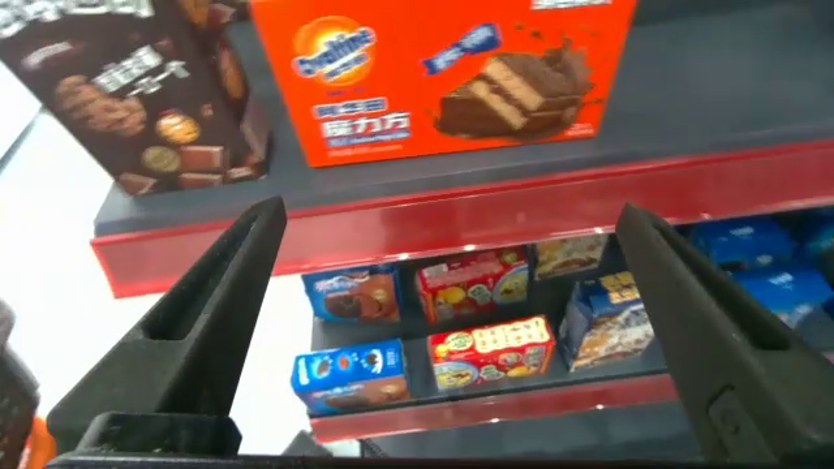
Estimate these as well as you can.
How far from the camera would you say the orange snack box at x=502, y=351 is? 41.7cm
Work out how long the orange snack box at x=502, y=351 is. 12.1cm
